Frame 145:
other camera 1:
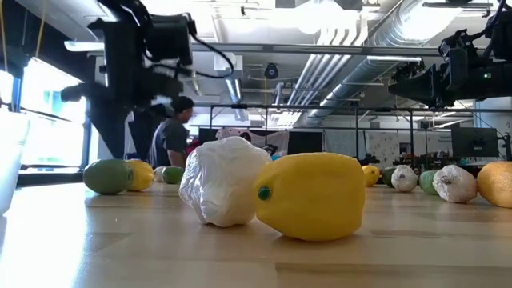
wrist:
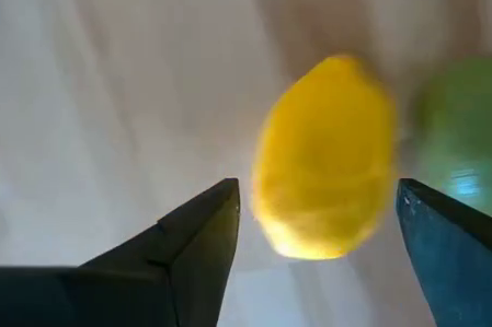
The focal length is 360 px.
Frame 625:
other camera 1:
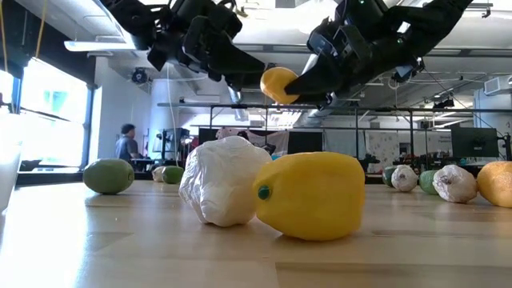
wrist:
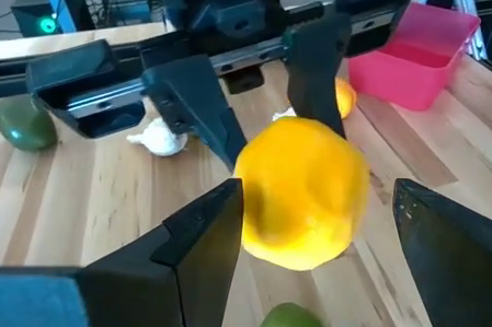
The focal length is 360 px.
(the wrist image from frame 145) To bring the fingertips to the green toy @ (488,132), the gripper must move 0.05 m to the right, 0.02 m up and 0.00 m forward.
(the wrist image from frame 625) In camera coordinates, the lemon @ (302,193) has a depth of 0.11 m.
